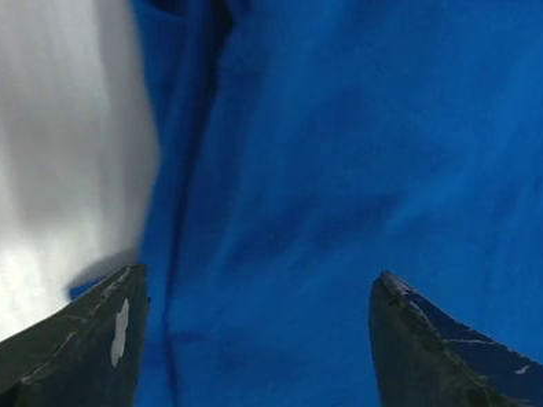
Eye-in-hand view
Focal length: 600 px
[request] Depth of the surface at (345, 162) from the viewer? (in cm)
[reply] 18.8 cm
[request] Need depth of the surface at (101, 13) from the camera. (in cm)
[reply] 14.6 cm
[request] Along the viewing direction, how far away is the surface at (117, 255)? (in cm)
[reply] 17.3 cm
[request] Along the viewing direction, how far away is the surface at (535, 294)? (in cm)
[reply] 25.5 cm
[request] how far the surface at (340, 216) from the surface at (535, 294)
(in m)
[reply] 0.115 m
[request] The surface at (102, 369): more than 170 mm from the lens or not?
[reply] No
